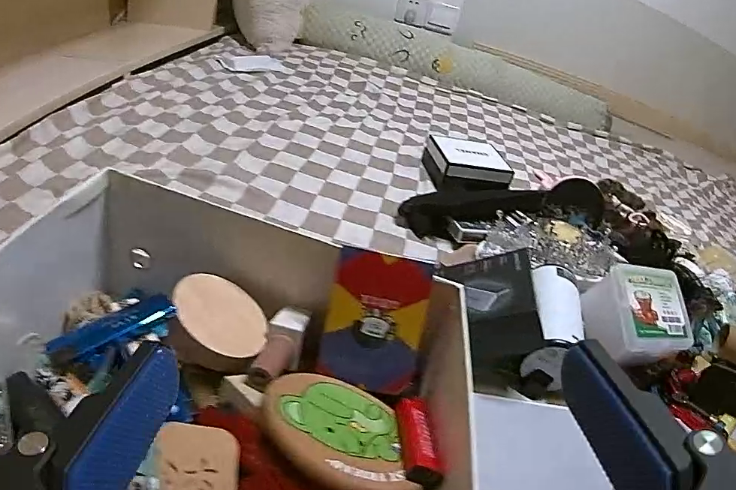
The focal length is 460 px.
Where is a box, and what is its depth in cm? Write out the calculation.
Location: (468, 163)
Endpoints: (422, 159), (513, 172)
Span in pixels = sqrt((513 - 422)^2 + (172 - 159)^2) = 92 px
Real span: about 14.0 cm
Depth = focal length * real span / span in pixels = 460 * 14.0 / 92 = 70.0 cm
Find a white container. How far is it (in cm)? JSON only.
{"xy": [634, 313], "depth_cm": 36.9}
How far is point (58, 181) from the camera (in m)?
0.42
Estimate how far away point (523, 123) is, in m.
1.04
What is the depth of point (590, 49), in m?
1.18
